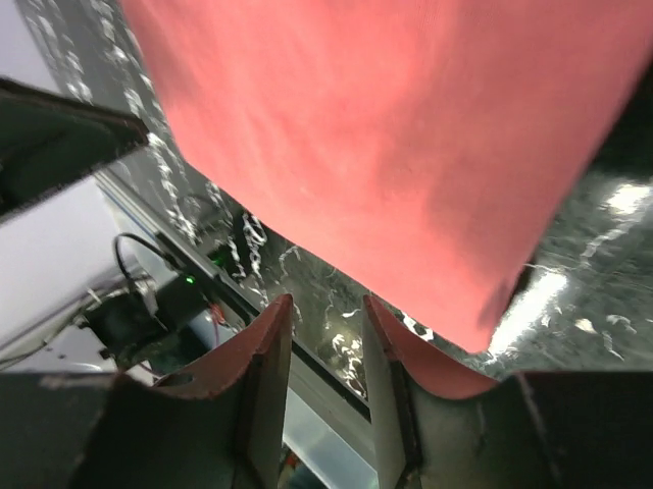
Q1. How much distance lies between the surface at (613, 120) and the surface at (290, 203), point to point (millimeters)? Digits only.
A1. 150

Q2. Is the surface at (267, 272) nearer to the camera than the surface at (280, 83), or the other way round?
A2. surface at (280, 83)

Q3. the depth at the surface at (277, 48) (millimeters)? Digits only.
A3. 175

Q4. Judging from the image, how far is the surface at (267, 272) from the surface at (147, 102) (millimeters)? Digits only.
A4. 180

Q5. Along the optical axis, what's the offset from the surface at (613, 120) to the surface at (362, 151) (millimeters)? Digits only.
A5. 55

Q6. When you look at this picture and think about how far things are from the camera, which would you say is nearer, the surface at (147, 102) or the surface at (290, 203)?
A6. surface at (290, 203)

